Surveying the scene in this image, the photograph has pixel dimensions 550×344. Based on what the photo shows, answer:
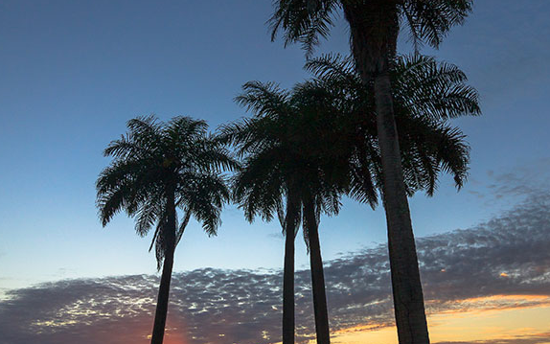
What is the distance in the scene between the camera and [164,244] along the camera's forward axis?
3546 centimetres

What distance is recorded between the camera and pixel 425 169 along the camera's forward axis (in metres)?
28.2

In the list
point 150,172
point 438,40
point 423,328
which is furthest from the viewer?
point 150,172

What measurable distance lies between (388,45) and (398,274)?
8.61m

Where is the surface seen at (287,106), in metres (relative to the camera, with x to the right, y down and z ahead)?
(0.65, -3.42, 30.83)

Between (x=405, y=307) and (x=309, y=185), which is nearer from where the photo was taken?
(x=405, y=307)

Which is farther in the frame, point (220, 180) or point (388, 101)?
point (220, 180)

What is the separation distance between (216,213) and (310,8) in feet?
57.5

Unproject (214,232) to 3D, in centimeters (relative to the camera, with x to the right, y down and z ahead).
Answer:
(-383, 375, 3661)

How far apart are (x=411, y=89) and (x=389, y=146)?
23.2ft

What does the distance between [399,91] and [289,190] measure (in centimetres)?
818

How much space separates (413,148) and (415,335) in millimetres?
10809

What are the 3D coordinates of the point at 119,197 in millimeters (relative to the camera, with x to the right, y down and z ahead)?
(-9550, 1570, 35562)

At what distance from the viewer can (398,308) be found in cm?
2009

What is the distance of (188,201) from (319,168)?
9.52 meters

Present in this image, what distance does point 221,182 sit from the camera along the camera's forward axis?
1442 inches

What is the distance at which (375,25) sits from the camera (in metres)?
21.7

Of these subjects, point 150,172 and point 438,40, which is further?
point 150,172

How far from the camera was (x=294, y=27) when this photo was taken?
2375cm

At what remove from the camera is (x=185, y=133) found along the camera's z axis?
36.5 metres

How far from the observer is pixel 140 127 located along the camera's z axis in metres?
36.4

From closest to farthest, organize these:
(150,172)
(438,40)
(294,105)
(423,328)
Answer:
(423,328), (438,40), (294,105), (150,172)

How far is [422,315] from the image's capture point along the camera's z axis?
62.2 feet
